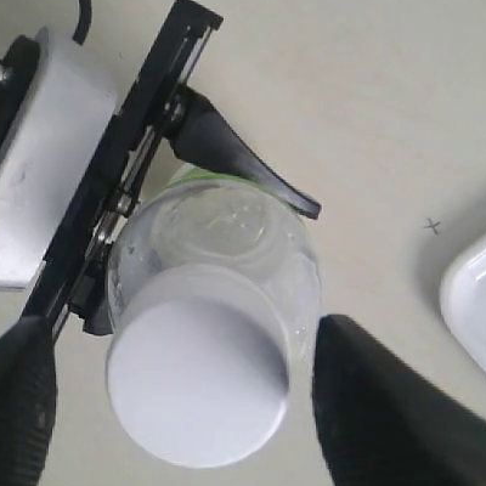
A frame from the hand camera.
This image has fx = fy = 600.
Relative to where the gripper currently aims, the cap lies 0.2 centimetres to the right and 0.7 centimetres down.
